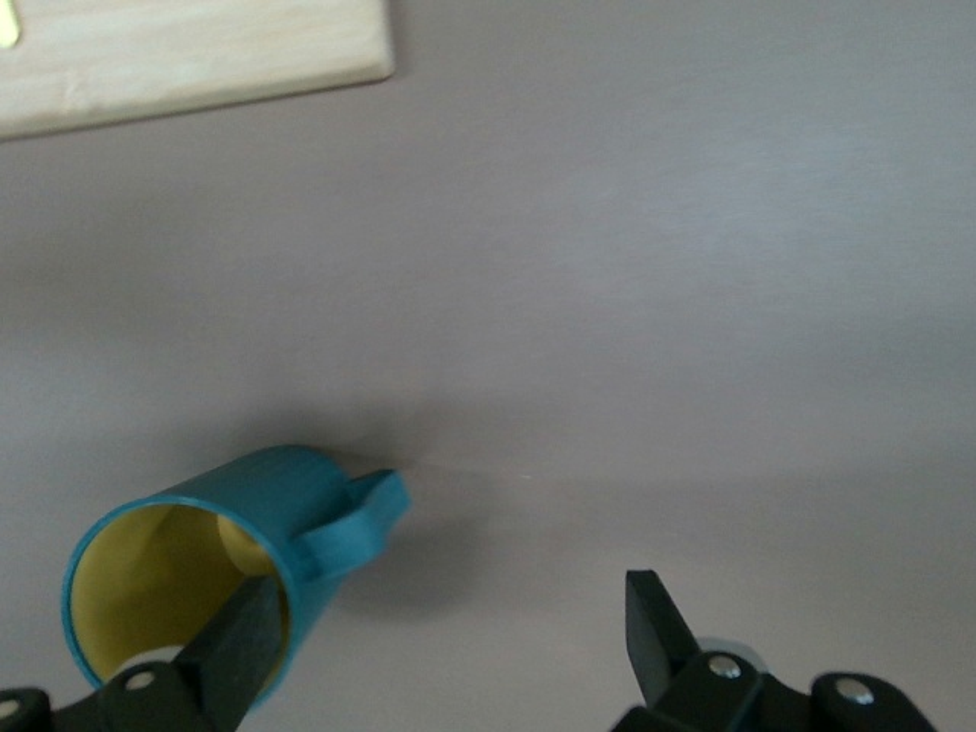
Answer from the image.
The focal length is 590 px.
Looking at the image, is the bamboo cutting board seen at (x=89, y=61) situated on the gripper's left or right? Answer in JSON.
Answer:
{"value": "left"}
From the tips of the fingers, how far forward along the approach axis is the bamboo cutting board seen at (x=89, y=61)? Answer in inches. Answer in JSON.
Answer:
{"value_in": 4.6}
